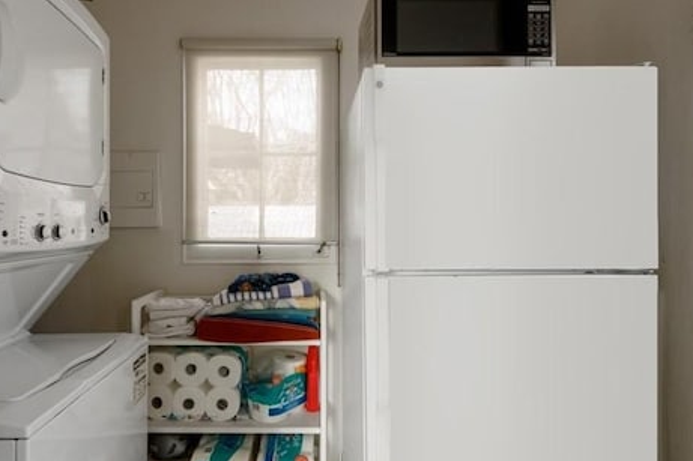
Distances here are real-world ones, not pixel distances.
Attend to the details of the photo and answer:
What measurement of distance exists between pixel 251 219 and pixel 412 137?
1214 mm

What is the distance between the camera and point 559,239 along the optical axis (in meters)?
1.32

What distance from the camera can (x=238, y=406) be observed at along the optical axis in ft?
6.63

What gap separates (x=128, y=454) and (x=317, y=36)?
1.75 meters

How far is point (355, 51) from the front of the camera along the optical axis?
2.35 metres

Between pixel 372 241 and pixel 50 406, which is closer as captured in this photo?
pixel 50 406

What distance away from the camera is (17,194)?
110cm

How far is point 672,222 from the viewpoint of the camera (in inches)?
63.2

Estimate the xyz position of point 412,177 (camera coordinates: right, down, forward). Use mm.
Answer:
(151, -122, 1282)

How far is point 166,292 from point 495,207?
1532 mm

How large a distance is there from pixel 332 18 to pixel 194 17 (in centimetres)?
60

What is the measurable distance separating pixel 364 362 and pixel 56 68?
1039mm

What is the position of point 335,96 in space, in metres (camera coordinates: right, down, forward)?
(-0.05, -0.58, 2.35)

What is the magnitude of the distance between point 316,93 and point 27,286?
1409 millimetres

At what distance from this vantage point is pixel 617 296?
134 centimetres

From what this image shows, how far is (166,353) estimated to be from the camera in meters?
1.99

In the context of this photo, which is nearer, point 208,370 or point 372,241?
point 372,241

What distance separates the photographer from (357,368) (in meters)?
1.50

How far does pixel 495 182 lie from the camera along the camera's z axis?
130cm

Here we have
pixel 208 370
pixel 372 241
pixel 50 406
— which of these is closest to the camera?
pixel 50 406

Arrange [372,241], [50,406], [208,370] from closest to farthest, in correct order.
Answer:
[50,406] → [372,241] → [208,370]

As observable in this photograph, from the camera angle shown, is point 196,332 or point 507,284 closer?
point 507,284

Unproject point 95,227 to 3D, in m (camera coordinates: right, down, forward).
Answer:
(-0.74, -0.01, 1.56)
